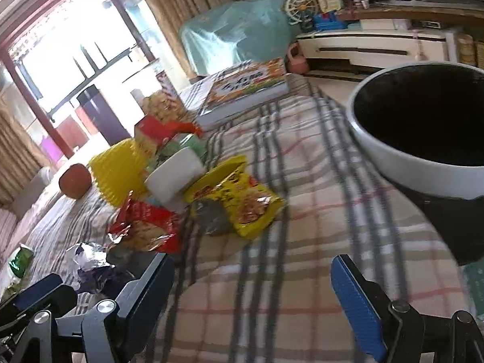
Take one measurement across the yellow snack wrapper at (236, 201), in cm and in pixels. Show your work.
Real span ≈ 6.5 cm
Edges: (209, 171), (262, 231)
Span in the image = sqrt((262 - 209)^2 + (231 - 171)^2) = 80 px
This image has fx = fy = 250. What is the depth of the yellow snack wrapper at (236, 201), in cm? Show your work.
Depth = focal length * real span / span in the image = 250 * 6.5 / 80 = 20.3 cm
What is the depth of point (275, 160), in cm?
24.0
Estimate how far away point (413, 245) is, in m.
0.121
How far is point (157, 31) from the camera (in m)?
2.068
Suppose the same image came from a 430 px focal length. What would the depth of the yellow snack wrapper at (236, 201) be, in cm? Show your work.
Depth = focal length * real span / span in the image = 430 * 6.5 / 80 = 34.9 cm
